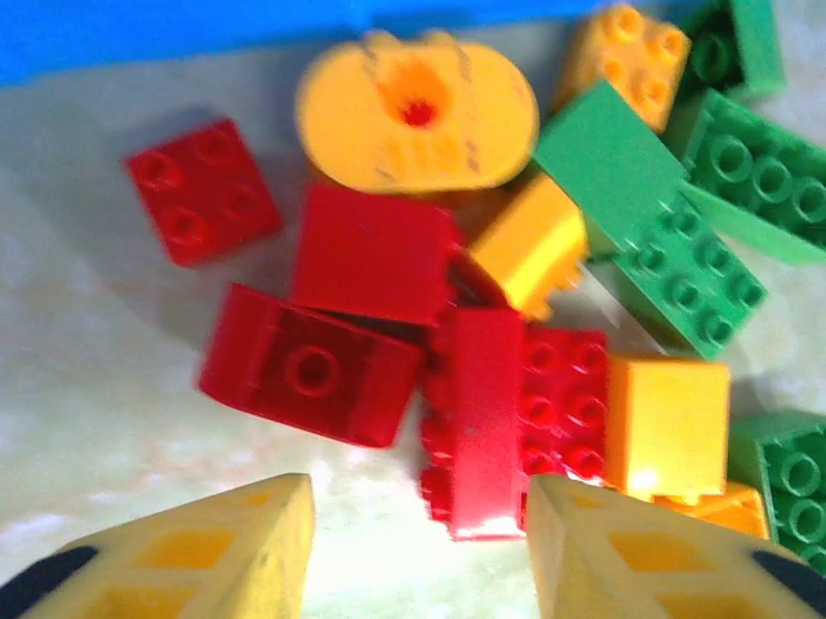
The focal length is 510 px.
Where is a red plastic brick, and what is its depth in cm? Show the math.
Pixel: (208, 200)
Opposite edges: (179, 137), (230, 250)
Size in the image = √((230 - 179)² + (250 - 137)²) = 124 px
Actual size ≈ 3.2 cm
Depth = focal length · actual size / size in the image = 510 · 3.2 / 124 = 13.2 cm
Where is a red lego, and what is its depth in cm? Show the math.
Pixel: (377, 254)
Opposite edges: (301, 243), (448, 267)
Size in the image = √((448 - 301)² + (267 - 243)²) = 149 px
Actual size ≈ 3.9 cm
Depth = focal length · actual size / size in the image = 510 · 3.9 / 149 = 13.3 cm
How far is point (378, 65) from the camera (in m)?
0.132
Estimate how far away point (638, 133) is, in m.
0.144
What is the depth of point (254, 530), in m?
0.069
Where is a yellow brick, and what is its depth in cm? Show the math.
Pixel: (626, 48)
Opposite edges: (570, 50), (678, 84)
Size in the image = √((678 - 570)² + (84 - 50)²) = 113 px
Actual size ≈ 3.7 cm
Depth = focal length · actual size / size in the image = 510 · 3.7 / 113 = 16.7 cm
